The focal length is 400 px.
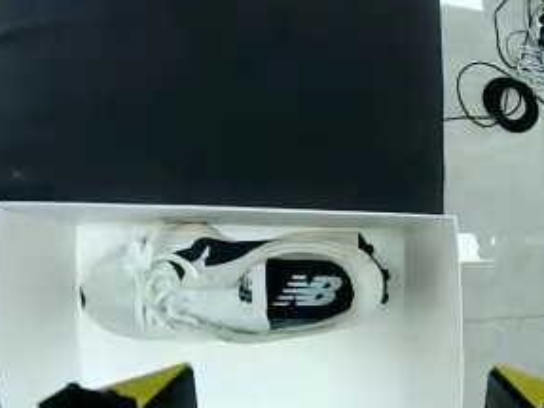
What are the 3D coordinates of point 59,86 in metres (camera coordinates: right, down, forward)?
(-0.283, -0.154, 0.455)

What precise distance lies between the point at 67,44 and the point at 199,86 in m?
0.223

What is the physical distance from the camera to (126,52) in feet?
1.467

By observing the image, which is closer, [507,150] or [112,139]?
[112,139]

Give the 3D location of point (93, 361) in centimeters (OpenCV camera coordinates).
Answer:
(-21.3, 17.4, 40.3)

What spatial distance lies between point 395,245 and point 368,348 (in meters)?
0.107

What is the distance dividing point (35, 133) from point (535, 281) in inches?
52.28

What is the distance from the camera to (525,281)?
3.444 feet

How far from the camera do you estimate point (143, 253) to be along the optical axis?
325 mm

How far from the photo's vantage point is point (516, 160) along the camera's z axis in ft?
3.597

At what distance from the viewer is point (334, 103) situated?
407 mm

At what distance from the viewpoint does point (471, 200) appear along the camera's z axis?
1.102 meters

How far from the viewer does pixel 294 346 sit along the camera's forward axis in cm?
38.0

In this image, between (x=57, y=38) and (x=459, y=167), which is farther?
(x=459, y=167)

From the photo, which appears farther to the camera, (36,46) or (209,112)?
(36,46)

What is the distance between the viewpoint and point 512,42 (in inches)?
44.79

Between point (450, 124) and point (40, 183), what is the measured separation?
3.646 ft
